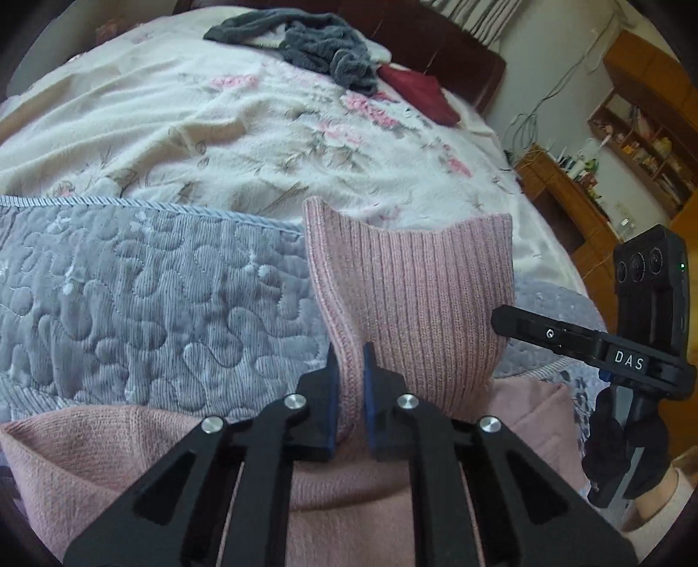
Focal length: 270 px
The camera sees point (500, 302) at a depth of 152 millimeters.
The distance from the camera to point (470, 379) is 159 millimeters.
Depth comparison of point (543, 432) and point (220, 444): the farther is point (543, 432).
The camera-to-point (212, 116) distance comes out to 239 millimeters.
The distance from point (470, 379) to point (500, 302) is 55 millimeters.
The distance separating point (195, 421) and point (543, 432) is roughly 323 millimeters.
